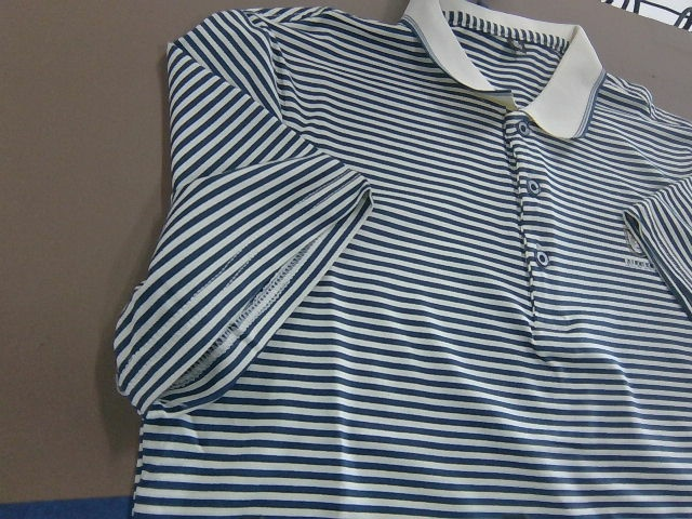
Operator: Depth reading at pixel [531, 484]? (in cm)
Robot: About 26.4 centimeters.
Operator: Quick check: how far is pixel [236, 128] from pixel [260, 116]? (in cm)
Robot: About 1.6 centimeters.
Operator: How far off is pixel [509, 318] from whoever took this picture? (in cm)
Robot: About 29.8 centimeters.
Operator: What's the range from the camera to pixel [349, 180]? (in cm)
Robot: About 28.5 centimeters.
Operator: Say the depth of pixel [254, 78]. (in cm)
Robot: About 28.7 centimeters.
